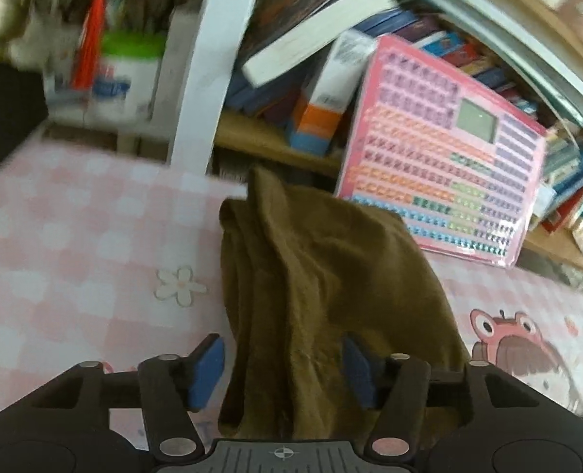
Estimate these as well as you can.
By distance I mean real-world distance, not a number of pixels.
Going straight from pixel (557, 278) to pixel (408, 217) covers 39.0 cm.
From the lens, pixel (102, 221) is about 26.2 cm away.
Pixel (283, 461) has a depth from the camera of 5.4 cm.
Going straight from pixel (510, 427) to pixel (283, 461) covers 4.7 cm.
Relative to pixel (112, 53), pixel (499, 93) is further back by 6.8 cm.
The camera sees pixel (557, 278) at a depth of 52.0 cm.
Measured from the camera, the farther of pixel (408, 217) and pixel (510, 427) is pixel (408, 217).
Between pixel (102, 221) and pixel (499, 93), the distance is 47.8 cm.
